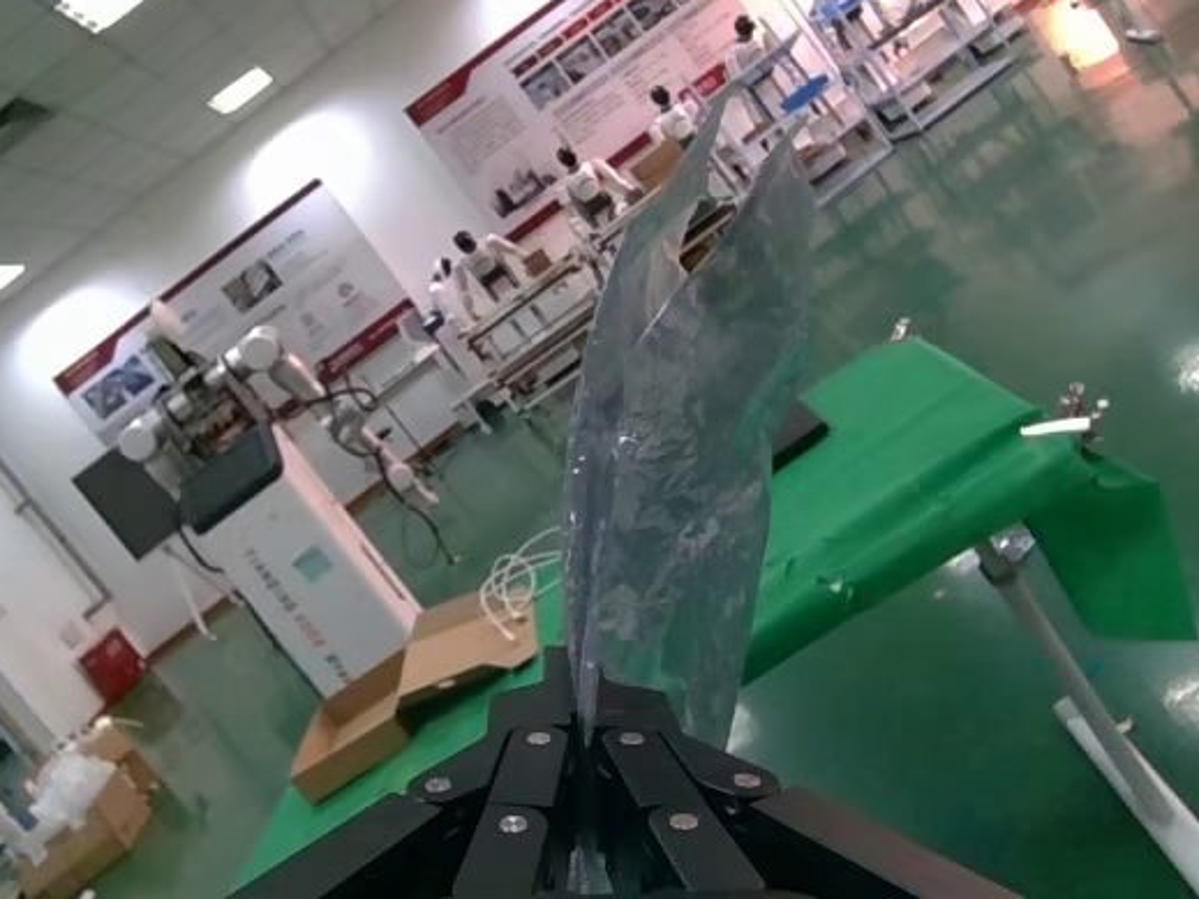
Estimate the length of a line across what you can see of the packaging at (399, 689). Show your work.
Physical size ≈ 36.2 cm
Endpoints: (293, 764), (490, 626)
Apparent size = √((490 − 293)² + (764 − 626)²) = 241 px
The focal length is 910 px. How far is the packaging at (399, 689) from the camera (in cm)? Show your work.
Distance = focal length × physical size ÷ apparent size = 910 × 36.2 ÷ 241 = 136.7 cm
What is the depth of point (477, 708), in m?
1.261
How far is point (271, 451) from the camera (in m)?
2.302
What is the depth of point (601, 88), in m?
9.211
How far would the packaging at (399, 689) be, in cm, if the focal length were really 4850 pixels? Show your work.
Distance = focal length × physical size ÷ apparent size = 4850 × 36.2 ÷ 241 = 728.5 cm
